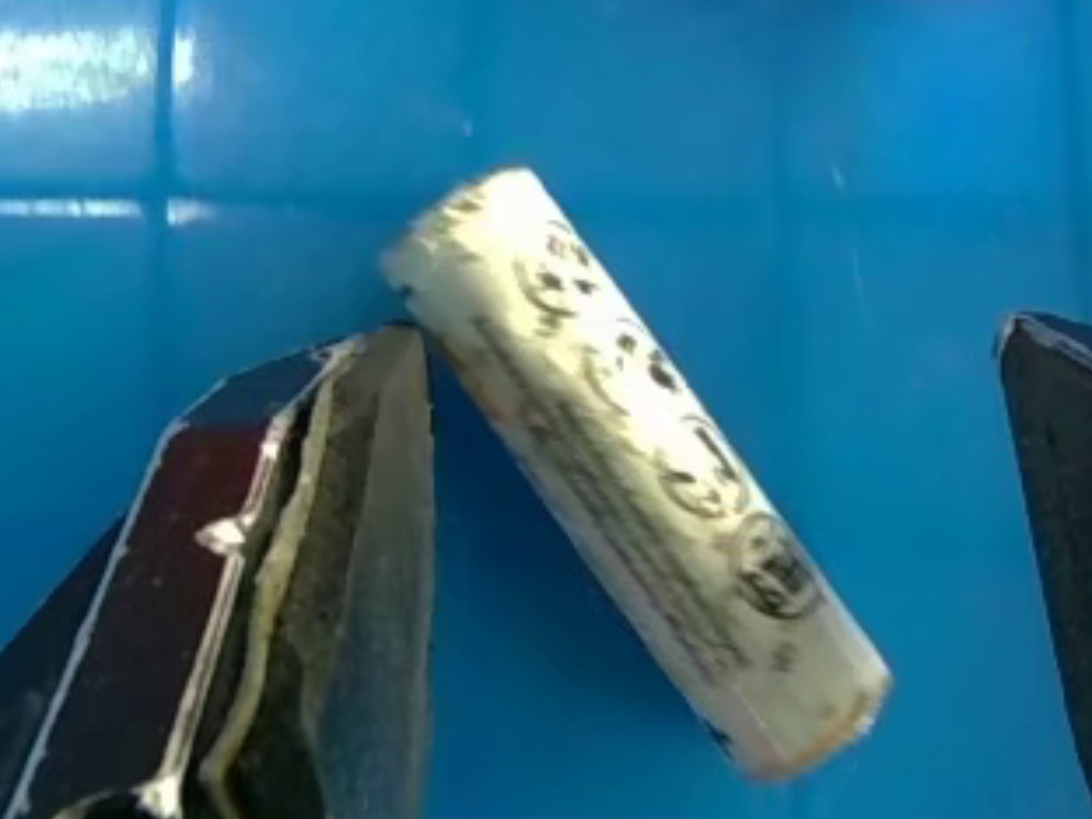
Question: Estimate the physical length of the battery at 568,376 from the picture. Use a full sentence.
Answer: Along its longest axis, the battery at 568,376 measures 48 millimetres.

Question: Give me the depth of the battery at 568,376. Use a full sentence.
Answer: The battery at 568,376 is at a depth of 100 millimetres.

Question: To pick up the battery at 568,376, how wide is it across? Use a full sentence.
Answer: The battery at 568,376 measures 13 millimetres across.

